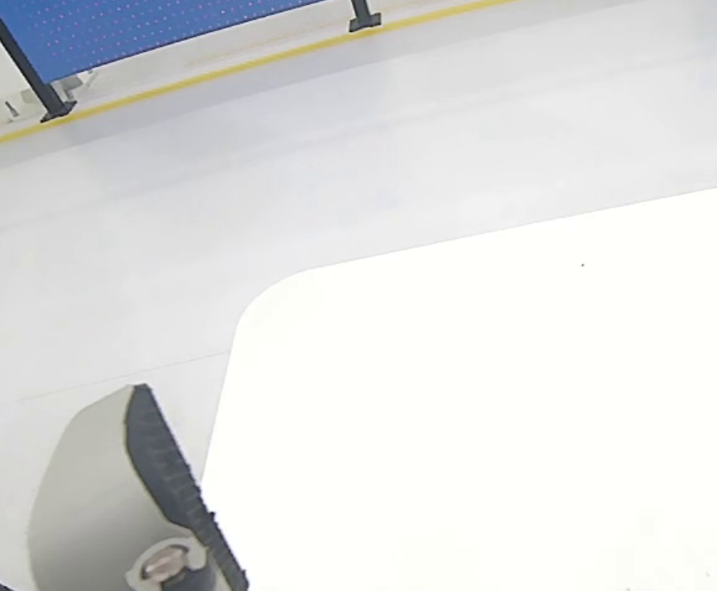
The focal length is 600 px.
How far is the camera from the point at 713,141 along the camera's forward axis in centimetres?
149.1

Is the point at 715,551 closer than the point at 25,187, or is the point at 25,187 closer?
the point at 715,551

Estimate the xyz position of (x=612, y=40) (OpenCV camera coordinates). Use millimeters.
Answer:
(848, -866, 2043)

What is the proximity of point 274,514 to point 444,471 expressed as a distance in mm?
91

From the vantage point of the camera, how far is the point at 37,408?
1602 millimetres

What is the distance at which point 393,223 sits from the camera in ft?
5.50

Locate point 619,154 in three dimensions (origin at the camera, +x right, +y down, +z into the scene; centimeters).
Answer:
(69.3, -38.7, 158.1)

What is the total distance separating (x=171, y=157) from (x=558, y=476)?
233.4 centimetres

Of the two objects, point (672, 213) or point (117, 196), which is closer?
point (672, 213)

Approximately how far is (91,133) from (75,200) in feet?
1.80

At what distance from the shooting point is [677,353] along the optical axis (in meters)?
0.30

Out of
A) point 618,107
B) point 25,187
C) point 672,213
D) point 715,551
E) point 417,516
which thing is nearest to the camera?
point 715,551

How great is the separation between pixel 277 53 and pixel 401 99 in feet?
2.91

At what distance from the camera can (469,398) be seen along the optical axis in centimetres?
32.1

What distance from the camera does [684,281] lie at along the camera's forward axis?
0.33 m

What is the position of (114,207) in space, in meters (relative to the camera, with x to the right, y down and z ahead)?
(-0.811, -0.283, 2.278)

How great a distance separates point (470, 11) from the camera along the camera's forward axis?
2.54m

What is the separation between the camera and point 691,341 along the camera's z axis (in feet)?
0.99

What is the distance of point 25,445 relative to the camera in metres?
1.51

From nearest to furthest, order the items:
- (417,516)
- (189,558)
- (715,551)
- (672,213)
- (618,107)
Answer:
(189,558), (715,551), (417,516), (672,213), (618,107)

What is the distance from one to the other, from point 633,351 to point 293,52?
8.877ft

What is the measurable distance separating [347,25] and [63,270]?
1.54 metres

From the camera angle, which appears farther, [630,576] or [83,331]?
[83,331]
